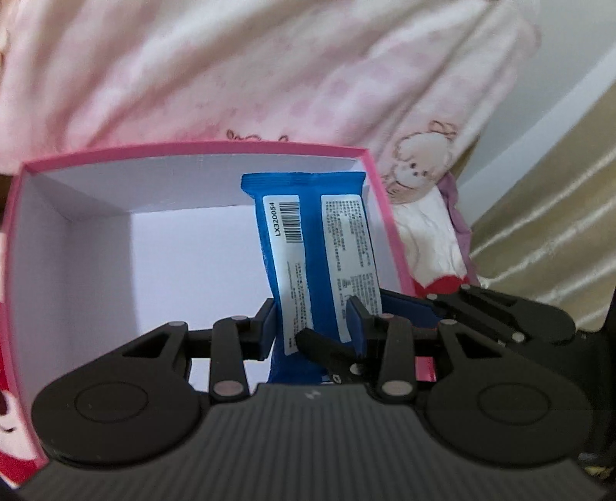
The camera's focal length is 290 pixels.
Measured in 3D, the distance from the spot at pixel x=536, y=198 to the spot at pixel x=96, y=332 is 31.1 inches.
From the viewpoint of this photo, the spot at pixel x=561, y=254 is 19.2 inches away.
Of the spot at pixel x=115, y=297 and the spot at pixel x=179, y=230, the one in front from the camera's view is the spot at pixel x=115, y=297.
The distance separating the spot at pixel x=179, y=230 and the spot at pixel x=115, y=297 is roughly 3.5 inches.
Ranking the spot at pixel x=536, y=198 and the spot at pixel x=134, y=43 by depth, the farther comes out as the spot at pixel x=536, y=198.
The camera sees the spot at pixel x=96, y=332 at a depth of 7.6 inches.
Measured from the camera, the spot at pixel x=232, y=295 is 10.1 inches away.
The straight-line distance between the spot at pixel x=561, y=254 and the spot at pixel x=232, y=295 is 27.2 inches.
